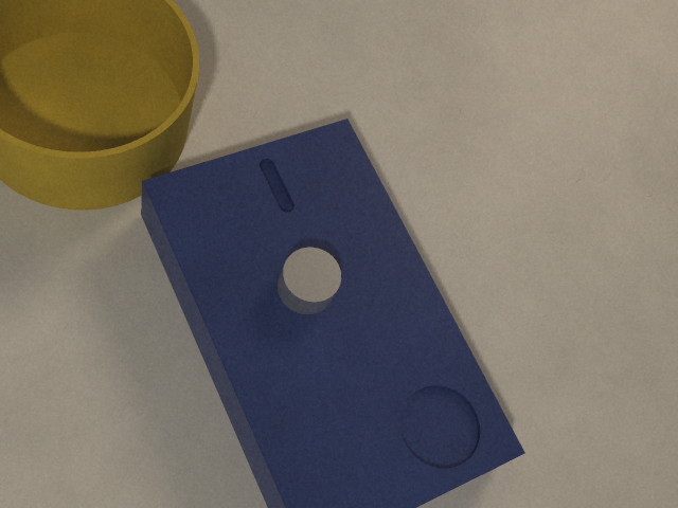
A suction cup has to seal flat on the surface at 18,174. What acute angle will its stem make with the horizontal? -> 2 deg
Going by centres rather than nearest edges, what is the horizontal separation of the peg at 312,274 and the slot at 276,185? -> 6 cm
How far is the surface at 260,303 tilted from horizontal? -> 0 deg
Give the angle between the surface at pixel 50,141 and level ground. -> 0 deg
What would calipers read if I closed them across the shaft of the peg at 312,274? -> 3 cm
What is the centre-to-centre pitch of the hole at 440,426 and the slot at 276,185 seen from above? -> 14 cm
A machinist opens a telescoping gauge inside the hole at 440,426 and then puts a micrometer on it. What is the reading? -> 4 cm
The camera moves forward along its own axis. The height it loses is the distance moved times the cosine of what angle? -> 27 deg
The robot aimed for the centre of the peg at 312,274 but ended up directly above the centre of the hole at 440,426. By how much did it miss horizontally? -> 9 cm
